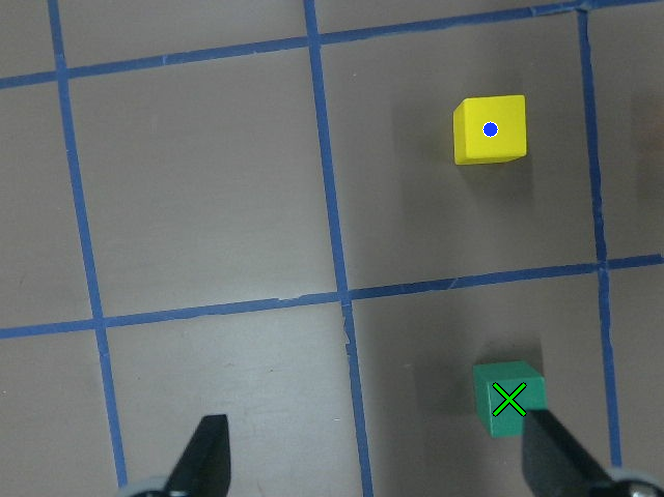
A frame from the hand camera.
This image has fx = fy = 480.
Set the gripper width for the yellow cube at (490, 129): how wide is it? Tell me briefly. Close to 6.3cm.
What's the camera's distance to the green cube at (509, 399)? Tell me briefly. Close to 40.8cm.
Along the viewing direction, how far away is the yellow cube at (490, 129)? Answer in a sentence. I'd estimate 39.3cm.
